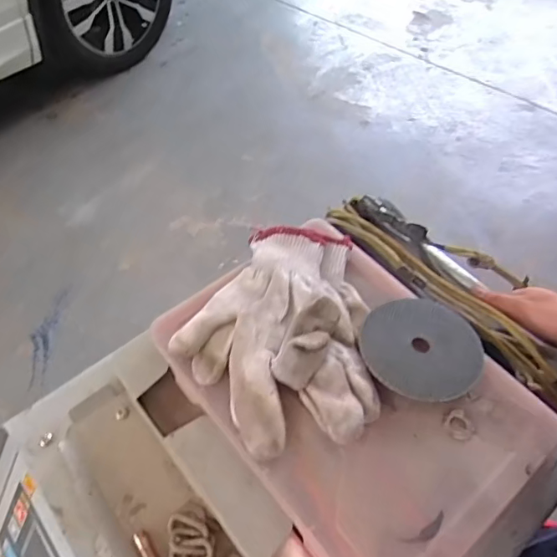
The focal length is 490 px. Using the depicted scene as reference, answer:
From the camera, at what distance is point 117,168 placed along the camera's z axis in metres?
1.901

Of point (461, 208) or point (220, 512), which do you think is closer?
point (220, 512)

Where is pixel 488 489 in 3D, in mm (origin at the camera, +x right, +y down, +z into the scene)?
(155, 155, 357)

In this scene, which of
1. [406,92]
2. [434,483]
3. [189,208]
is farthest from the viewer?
[406,92]

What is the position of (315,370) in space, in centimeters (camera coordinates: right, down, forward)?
(3.0, 7.4, 38.7)

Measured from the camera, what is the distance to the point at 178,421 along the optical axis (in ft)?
1.462

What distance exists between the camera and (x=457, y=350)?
0.417 m

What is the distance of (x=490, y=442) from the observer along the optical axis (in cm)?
37.6

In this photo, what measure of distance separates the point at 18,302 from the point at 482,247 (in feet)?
5.645

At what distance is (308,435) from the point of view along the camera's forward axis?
1.246 feet

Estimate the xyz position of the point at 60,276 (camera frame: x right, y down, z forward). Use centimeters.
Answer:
(-78.5, -0.8, 174.9)

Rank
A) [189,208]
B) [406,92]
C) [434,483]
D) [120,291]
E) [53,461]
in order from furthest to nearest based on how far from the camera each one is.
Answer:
[406,92], [189,208], [120,291], [53,461], [434,483]

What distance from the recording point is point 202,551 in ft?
1.216

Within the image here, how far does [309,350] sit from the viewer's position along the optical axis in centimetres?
38.7

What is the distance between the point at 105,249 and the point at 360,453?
157.5 cm

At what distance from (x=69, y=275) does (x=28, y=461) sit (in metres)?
1.445

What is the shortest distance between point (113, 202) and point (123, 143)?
10.49 inches

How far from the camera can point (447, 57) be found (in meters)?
2.551

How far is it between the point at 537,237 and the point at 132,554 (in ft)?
6.176

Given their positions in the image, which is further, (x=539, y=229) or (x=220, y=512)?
(x=539, y=229)

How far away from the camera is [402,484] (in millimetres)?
361

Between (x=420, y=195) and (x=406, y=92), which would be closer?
(x=420, y=195)

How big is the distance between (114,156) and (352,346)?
1753 millimetres
